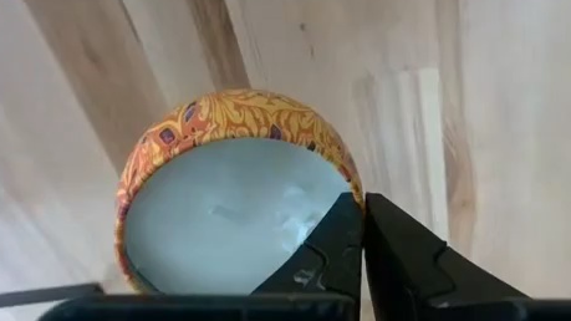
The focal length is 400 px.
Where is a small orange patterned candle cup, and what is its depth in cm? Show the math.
Location: (240, 171)
Endpoints: (122, 269), (321, 117)
Size in the image = √((321 - 122)² + (269 - 117)²) = 250 px
Physical size ≈ 6.2 cm
Depth = focal length · physical size / size in the image = 400 · 6.2 / 250 = 9.9 cm
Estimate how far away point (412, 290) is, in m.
0.063
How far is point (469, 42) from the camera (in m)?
0.177
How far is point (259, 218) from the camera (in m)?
0.108
